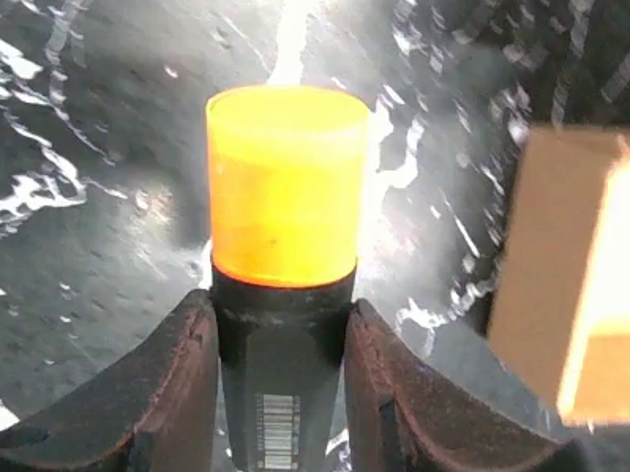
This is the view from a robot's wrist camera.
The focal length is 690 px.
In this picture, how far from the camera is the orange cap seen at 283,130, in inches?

4.5 inches

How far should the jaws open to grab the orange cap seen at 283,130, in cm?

2.7 centimetres

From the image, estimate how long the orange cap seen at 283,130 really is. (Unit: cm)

3.8 centimetres

